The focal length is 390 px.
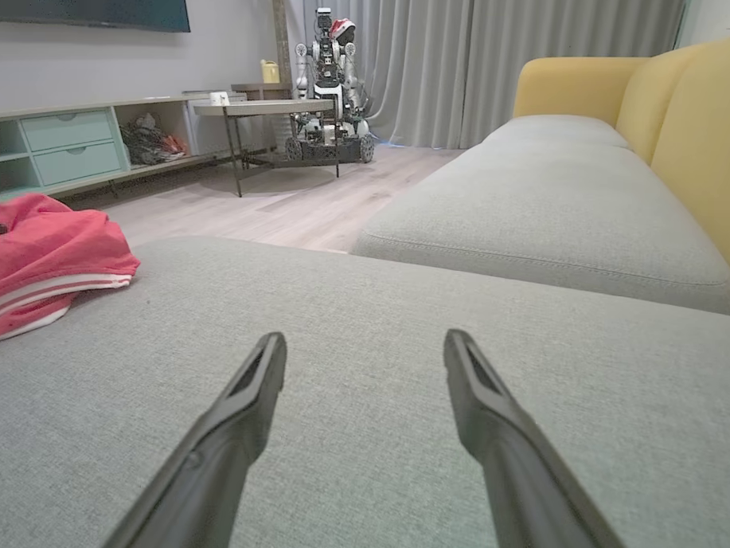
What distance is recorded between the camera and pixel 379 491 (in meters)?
0.181

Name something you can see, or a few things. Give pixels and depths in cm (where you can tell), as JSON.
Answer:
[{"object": "garment", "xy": [6, 265], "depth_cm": 32.0}, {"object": "table", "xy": [262, 110]}, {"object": "low cabinet", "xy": [63, 146], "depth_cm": 179.0}]

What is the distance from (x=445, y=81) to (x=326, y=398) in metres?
3.482

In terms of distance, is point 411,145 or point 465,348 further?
point 411,145

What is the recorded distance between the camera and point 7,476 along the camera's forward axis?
199mm

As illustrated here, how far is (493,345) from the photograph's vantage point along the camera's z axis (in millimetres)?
277

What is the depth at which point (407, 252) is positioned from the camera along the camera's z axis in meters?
0.612

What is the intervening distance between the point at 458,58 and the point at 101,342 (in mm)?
3460

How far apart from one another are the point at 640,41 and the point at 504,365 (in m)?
3.334

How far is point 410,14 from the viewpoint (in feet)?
10.325

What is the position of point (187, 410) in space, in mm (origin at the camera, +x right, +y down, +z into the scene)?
(-104, 81, 230)

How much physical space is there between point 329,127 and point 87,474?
9.340 ft

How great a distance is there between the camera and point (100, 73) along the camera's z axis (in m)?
2.085

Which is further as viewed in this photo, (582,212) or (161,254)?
(582,212)

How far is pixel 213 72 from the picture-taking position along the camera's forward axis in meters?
2.709

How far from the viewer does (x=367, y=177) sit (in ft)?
8.095

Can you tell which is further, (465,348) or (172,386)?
(172,386)

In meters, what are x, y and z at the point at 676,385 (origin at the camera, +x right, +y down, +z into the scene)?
(0.190, 0.068, 0.240)
